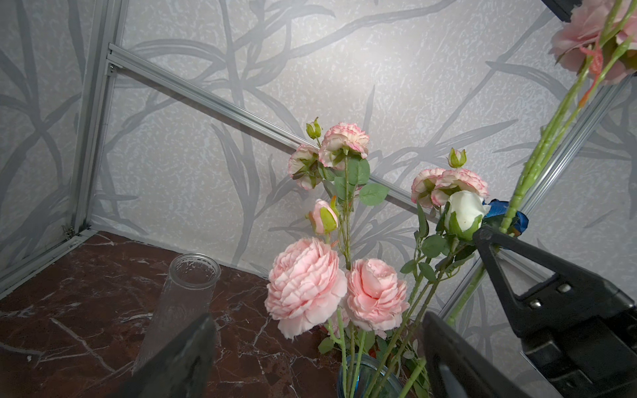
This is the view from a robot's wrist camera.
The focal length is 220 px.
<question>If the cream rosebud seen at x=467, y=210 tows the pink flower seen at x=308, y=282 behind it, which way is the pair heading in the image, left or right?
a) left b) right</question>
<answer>b)</answer>
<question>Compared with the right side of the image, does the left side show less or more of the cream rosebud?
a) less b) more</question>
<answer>a)</answer>
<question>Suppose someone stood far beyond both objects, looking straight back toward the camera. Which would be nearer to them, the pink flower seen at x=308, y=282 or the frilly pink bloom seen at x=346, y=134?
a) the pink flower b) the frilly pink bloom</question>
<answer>b)</answer>
